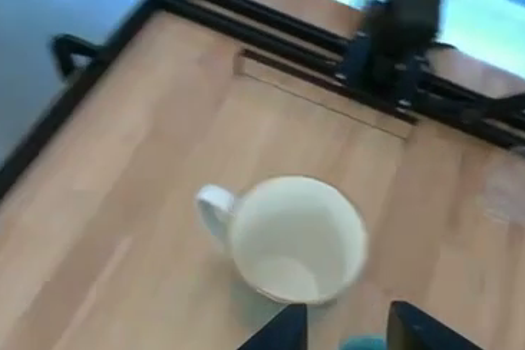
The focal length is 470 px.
1. Would moving the gripper left in the camera's view bring it closer to the handle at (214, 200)?
[A] no
[B] yes
[B]
2. If the next step is grabbing the handle, which way, right or left in the camera image, should the gripper head?
[A] left
[B] right
[A]
